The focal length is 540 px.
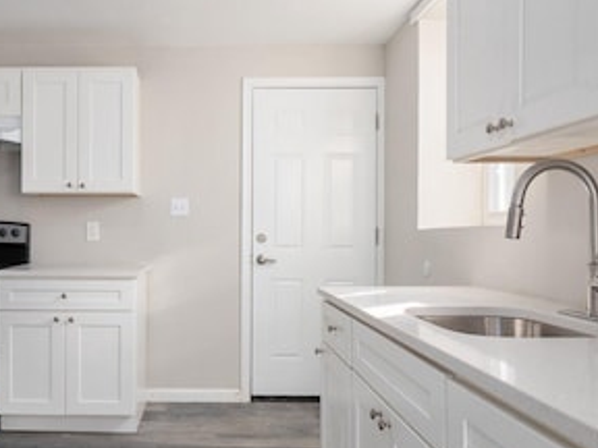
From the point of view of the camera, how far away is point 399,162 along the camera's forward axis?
3.39 meters

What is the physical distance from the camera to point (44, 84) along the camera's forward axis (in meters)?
3.01

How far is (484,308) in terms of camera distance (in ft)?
5.87

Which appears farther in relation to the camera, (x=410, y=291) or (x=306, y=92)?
(x=306, y=92)

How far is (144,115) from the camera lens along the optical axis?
3.42 m

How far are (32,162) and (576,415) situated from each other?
306 centimetres

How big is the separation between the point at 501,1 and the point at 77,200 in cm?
265

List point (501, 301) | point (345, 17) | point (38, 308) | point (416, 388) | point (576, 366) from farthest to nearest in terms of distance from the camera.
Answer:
point (345, 17) → point (38, 308) → point (501, 301) → point (416, 388) → point (576, 366)

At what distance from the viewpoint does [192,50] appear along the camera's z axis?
11.5ft

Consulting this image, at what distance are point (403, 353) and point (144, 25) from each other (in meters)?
2.61

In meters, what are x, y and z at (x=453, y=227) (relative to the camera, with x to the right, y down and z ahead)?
(0.72, 0.02, 2.85)

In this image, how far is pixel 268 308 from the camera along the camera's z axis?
11.5 feet

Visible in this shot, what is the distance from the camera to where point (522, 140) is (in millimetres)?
1570

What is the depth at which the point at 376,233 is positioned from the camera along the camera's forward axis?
362 cm

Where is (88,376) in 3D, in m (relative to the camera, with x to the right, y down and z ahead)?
(-1.17, 0.84, 2.73)

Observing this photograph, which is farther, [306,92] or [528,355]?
[306,92]

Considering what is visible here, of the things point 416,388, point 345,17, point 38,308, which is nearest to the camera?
point 416,388

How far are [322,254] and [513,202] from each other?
2.07m

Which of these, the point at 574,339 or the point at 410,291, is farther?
the point at 410,291

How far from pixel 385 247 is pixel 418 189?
2.07 ft

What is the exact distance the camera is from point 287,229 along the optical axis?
3.55m

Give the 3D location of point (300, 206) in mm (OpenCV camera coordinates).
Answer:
(-35, -111, 3569)

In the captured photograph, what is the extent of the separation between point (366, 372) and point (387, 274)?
1950 millimetres
